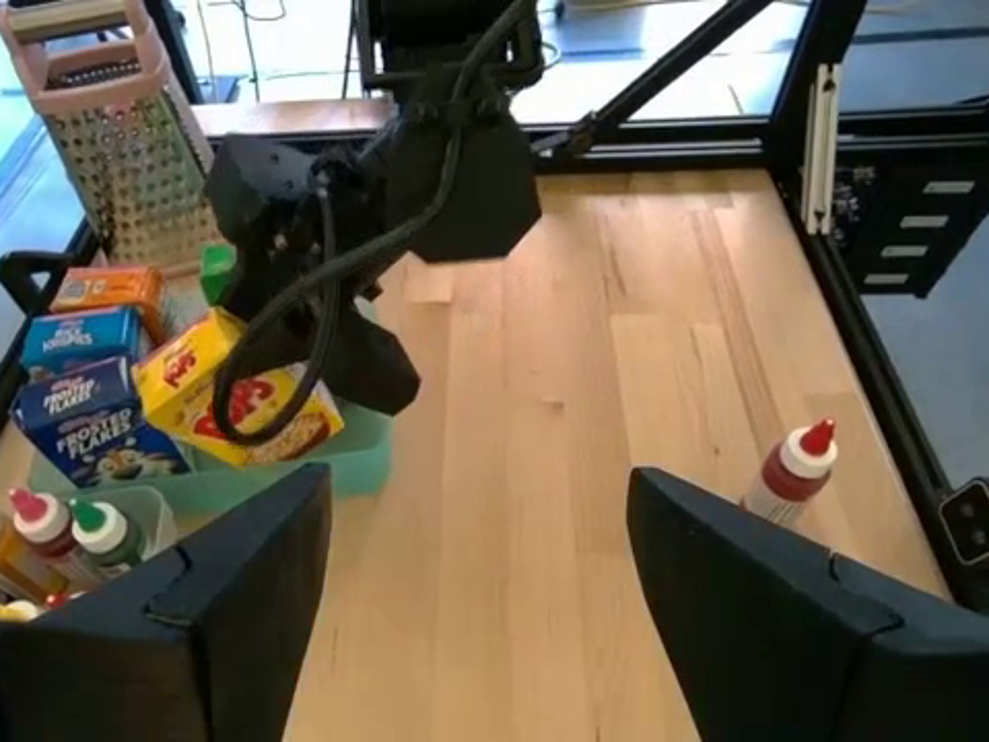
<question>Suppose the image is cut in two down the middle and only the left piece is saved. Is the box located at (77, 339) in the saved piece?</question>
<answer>yes</answer>
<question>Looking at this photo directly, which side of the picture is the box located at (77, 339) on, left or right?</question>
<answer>left</answer>
